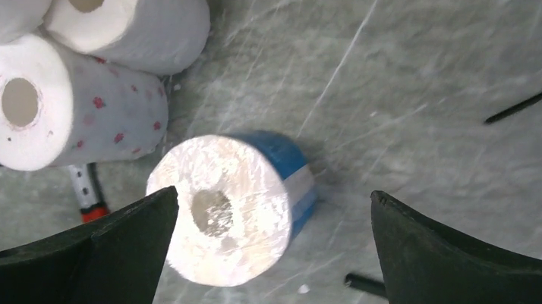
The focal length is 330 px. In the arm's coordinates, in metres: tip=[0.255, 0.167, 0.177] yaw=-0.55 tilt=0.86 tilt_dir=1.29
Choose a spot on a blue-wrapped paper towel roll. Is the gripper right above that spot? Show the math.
Blue-wrapped paper towel roll: pixel (239, 174)
Spot straight below the gripper: (333, 164)
Gap right in the picture ≈ -0.045 m
Gap up in the picture ≈ 0.002 m
Picture right, in the arm's axes = (cos(yaw), sin(yaw)) = (cos(-0.55), sin(-0.55)) = (0.853, -0.523)
Picture up, in the arm's axes = (-sin(yaw), cos(yaw)) = (0.523, 0.853)
Move = gap right × picture right + gap up × picture up = -0.045 × (0.853, -0.523) + 0.002 × (0.523, 0.853) = (-0.037, 0.025) m
Target = tip + move = (0.255, 0.167) + (-0.037, 0.025) = (0.218, 0.192) m
Length of the move = √((-0.037)² + 0.025²) = 0.045 m
Lined up (within 0.02 m)? 0.045 ≥ 0.02, so no
